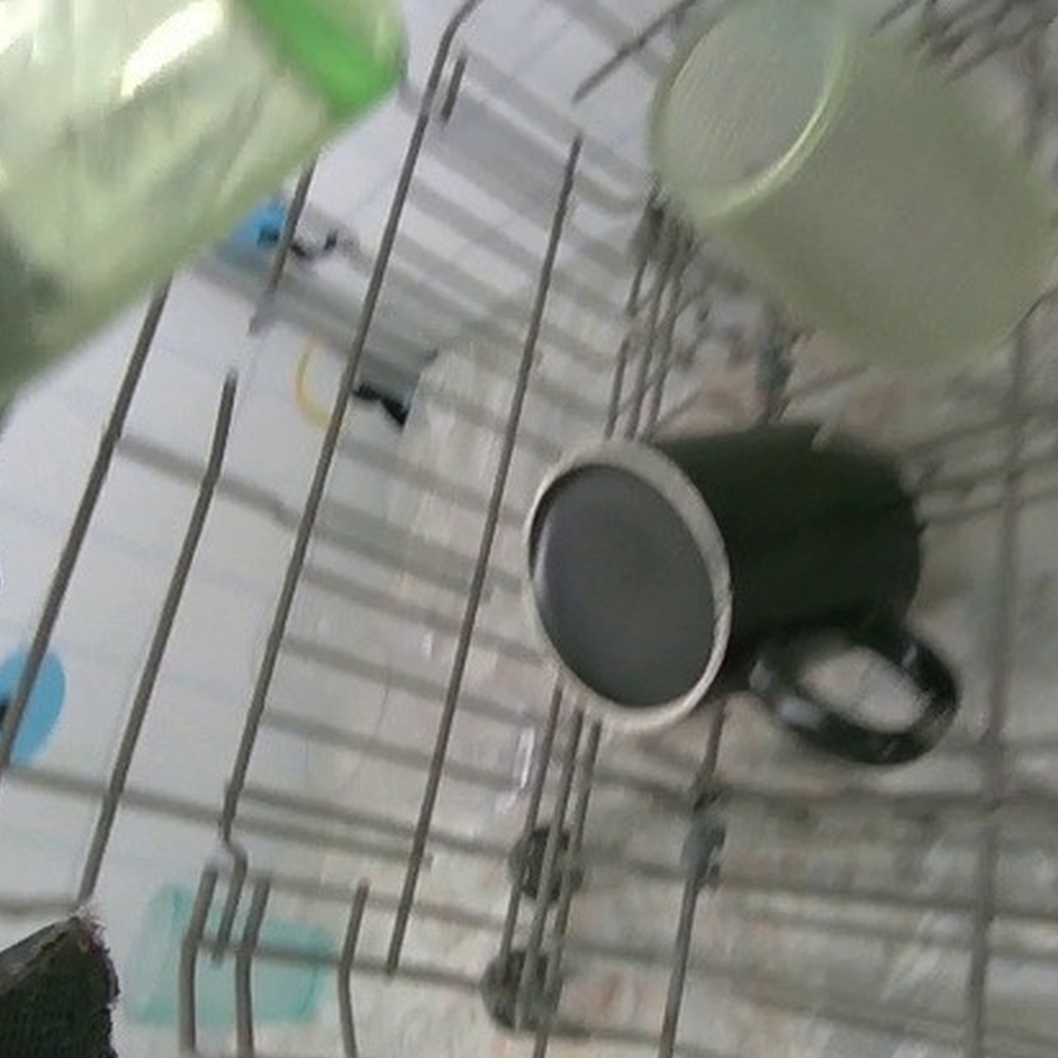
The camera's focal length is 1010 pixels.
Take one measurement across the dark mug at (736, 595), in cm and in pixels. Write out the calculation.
Real span: about 12.1 cm
Opposite edges: (527, 595), (912, 595)
Apparent span = 912 - 527 = 385 px
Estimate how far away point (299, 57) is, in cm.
14.8
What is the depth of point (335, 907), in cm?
62.9
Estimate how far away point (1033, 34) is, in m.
0.39
